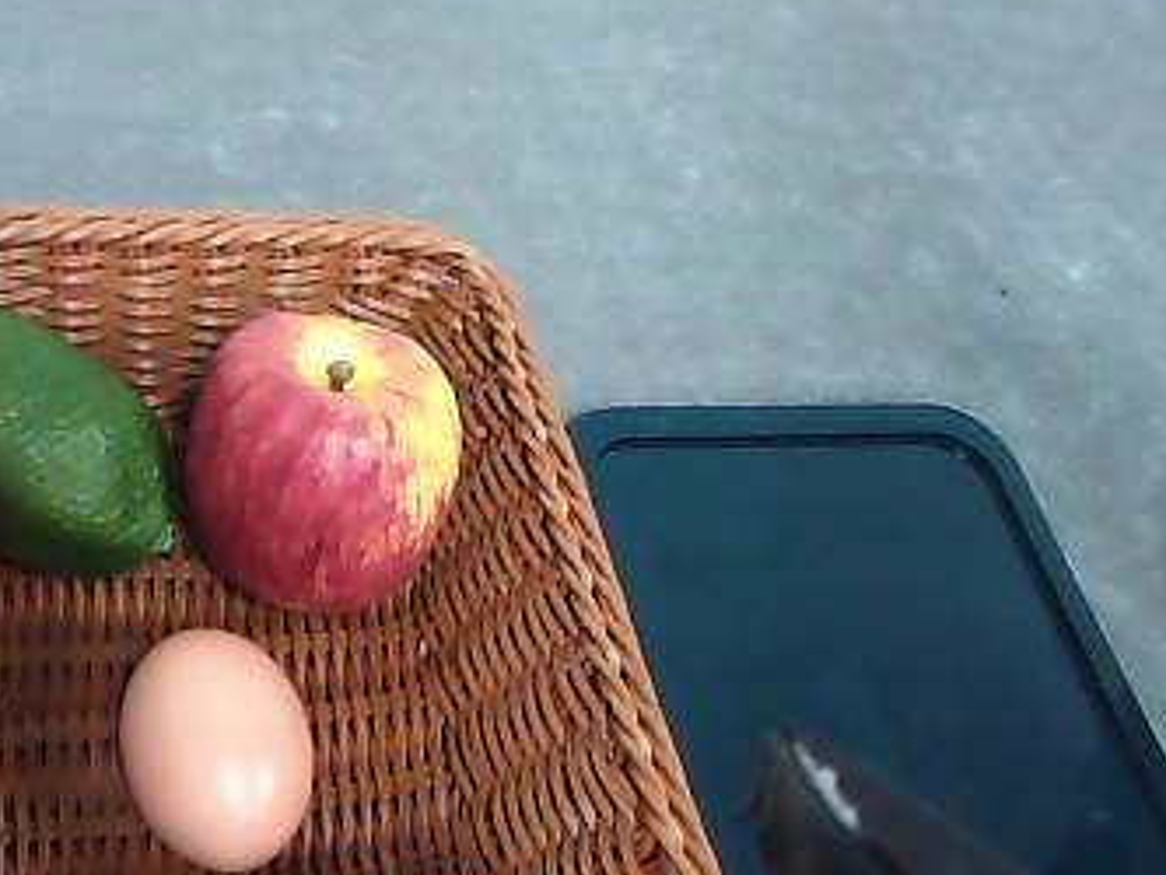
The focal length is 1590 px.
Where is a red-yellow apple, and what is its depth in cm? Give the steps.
Pixel: (323, 421)
Endpoints: (277, 598), (362, 324)
Span in the image = sqrt((362 - 277)**2 + (598 - 324)**2) = 287 px
Physical span ~ 7.3 cm
Depth = focal length * physical span / span in the image = 1590 * 7.3 / 287 = 40.4 cm
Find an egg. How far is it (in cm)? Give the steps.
Pixel: (215, 743)
Endpoints: (217, 631), (217, 869)
Span in the image = 869 - 631 = 238 px
Physical span ~ 5.5 cm
Depth = focal length * physical span / span in the image = 1590 * 5.5 / 238 = 36.7 cm
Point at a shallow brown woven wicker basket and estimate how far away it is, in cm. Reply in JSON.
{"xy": [488, 719], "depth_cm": 40.6}
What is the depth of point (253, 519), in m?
0.388
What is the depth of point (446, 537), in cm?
43.7
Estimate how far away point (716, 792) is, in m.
0.433
